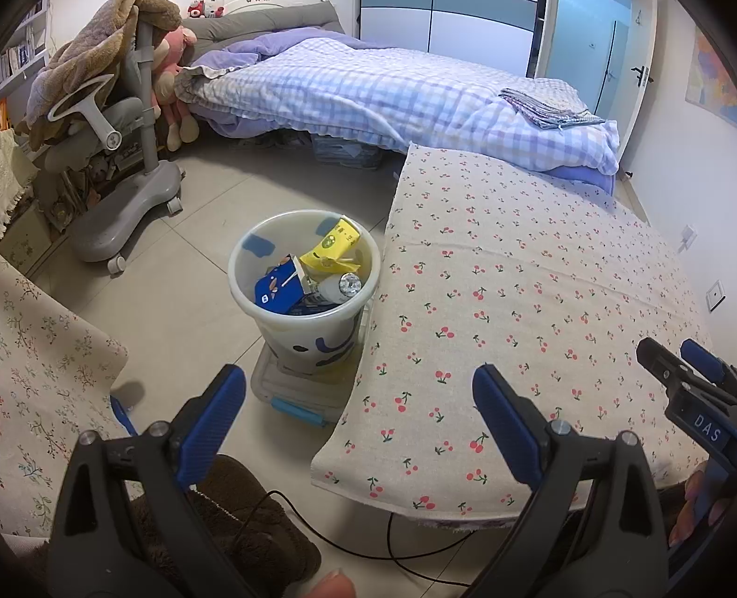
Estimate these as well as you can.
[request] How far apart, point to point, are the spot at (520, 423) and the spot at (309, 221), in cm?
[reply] 37.6
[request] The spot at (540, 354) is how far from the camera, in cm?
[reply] 25.0
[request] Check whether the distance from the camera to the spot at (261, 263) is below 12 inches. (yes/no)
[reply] No.
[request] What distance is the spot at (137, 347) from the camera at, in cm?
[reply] 54.8
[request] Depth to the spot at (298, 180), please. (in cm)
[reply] 97.8
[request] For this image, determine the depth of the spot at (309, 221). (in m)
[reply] 0.393
